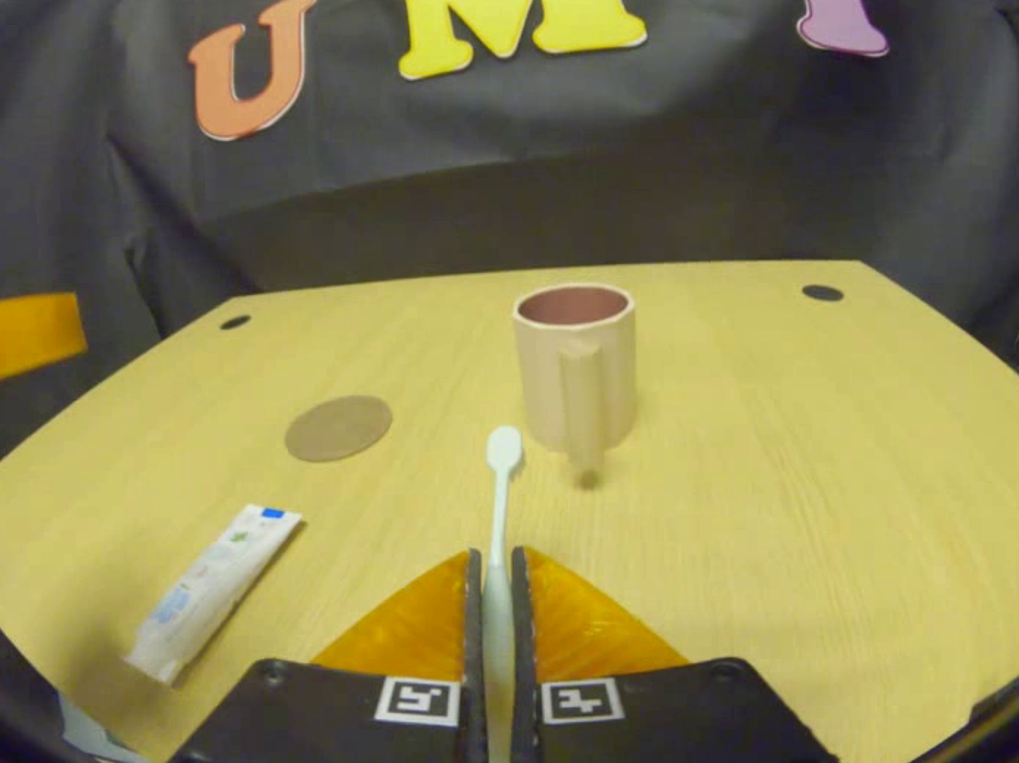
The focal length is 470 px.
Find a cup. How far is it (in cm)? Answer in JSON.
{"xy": [567, 398], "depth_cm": 23.5}
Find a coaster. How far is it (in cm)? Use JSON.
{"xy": [339, 427], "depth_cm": 34.8}
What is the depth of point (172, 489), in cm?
29.2
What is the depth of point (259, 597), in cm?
19.6
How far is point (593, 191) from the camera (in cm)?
59.9
